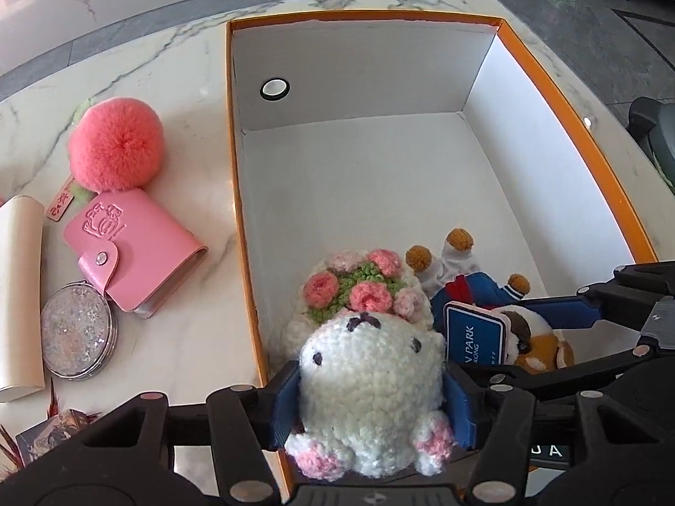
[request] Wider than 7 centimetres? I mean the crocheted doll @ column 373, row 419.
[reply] No
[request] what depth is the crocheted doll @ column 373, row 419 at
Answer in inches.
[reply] 4 inches
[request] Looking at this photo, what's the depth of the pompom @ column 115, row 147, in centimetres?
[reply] 25 centimetres
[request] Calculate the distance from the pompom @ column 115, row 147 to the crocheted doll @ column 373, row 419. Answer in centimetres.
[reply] 26 centimetres
